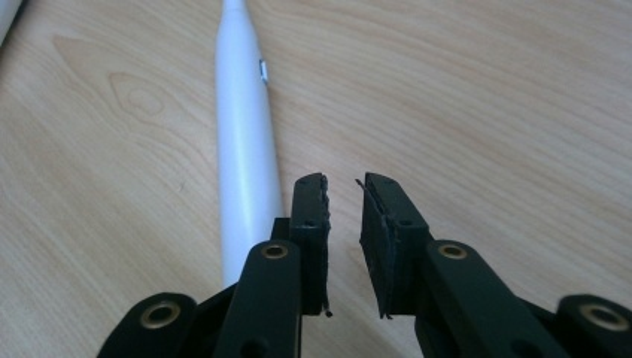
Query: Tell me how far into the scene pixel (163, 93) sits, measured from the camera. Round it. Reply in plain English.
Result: Around 18 cm.
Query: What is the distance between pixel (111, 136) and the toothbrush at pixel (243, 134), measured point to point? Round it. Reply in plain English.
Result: It comes to 8 cm.
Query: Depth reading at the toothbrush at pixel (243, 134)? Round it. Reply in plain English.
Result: That's 14 cm.
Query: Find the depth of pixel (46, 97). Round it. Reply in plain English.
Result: 18 cm, roughly.
